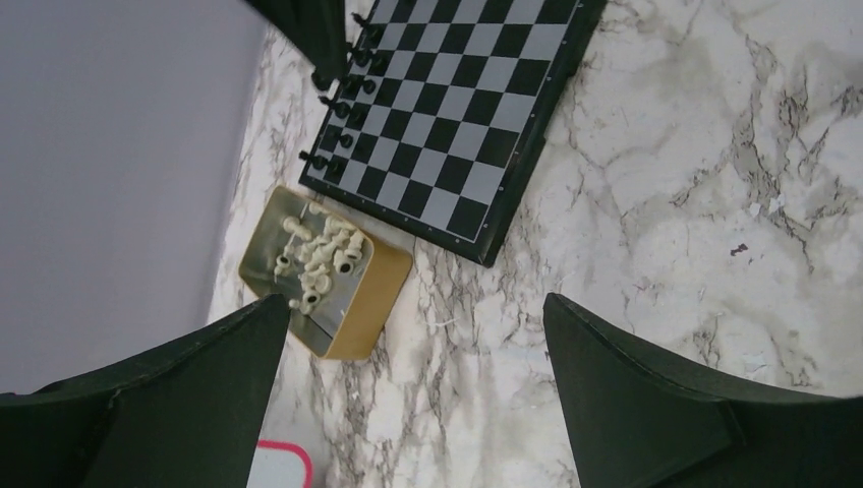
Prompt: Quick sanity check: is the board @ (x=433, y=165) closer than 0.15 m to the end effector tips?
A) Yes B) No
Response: B

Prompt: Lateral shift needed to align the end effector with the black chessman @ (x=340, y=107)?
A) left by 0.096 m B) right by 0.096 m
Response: A

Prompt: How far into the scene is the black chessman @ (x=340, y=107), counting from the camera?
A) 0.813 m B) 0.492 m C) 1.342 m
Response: B

